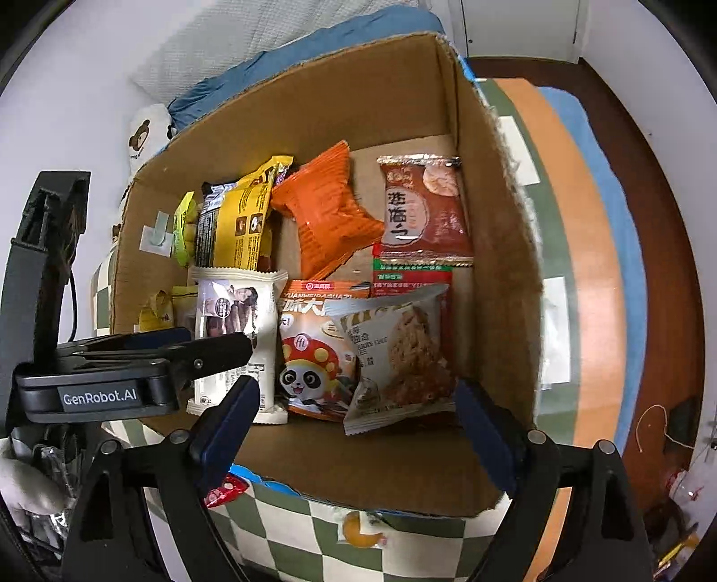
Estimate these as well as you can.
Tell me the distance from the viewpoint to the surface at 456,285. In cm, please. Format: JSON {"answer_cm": 19}
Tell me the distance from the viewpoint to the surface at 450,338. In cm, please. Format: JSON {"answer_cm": 18}
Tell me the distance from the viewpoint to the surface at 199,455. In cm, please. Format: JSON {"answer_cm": 6}
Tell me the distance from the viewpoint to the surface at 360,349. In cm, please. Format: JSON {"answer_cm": 16}
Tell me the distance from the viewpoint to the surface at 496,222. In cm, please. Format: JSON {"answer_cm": 12}
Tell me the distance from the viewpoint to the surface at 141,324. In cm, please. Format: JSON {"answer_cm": 21}
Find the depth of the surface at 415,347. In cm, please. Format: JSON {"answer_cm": 16}
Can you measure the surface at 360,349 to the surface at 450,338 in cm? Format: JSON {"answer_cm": 7}
